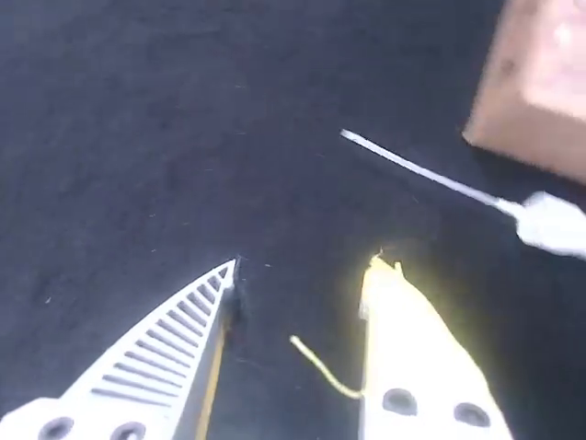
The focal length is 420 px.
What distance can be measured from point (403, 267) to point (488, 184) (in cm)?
6.1

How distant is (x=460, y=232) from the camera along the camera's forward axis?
0.21 metres

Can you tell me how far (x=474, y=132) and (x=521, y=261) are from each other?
0.07 meters

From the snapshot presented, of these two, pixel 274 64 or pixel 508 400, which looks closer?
pixel 508 400

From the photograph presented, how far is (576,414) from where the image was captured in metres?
0.19

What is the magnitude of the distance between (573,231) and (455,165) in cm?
6.2

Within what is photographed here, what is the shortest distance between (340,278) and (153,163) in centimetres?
11.3

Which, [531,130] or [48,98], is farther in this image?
[48,98]

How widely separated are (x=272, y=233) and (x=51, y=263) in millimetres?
110

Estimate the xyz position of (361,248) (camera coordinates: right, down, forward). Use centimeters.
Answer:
(3.4, 1.4, 20.6)

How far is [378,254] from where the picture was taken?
20.6 centimetres

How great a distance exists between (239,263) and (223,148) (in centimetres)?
6.1

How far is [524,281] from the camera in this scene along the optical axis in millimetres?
202

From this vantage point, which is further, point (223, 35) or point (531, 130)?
point (223, 35)

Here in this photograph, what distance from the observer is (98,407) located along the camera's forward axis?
0.07 metres

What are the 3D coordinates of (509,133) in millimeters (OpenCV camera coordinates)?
(99, -40, 194)

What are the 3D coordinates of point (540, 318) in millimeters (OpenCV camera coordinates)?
(115, 46, 198)

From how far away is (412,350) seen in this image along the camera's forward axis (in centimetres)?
9.4

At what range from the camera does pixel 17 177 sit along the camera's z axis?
8.45 inches

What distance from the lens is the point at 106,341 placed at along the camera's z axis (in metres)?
0.20

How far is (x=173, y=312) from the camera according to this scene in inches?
4.22
